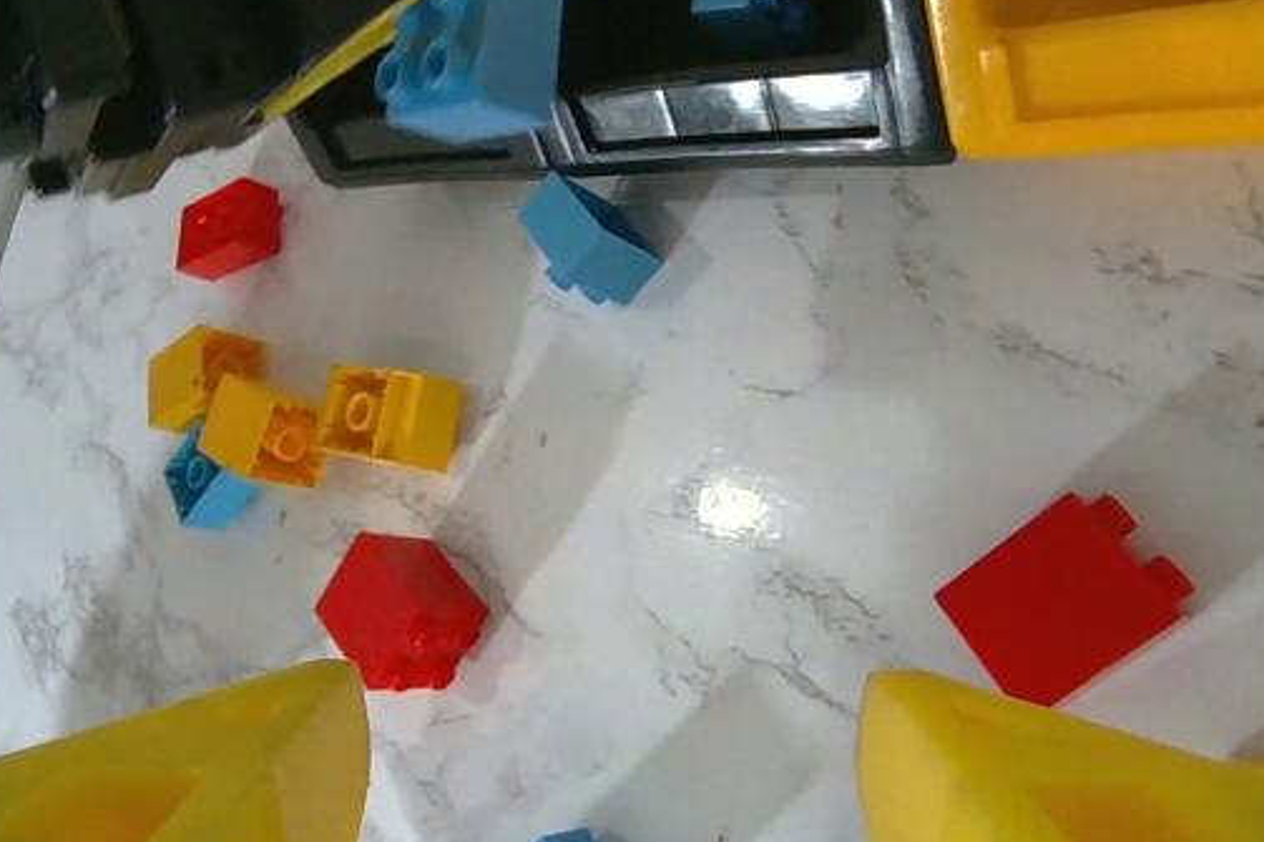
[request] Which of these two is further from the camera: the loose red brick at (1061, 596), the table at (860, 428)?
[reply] table
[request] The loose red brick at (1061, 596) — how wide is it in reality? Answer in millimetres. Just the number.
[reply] 39
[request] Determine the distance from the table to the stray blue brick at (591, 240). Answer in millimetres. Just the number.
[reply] 91
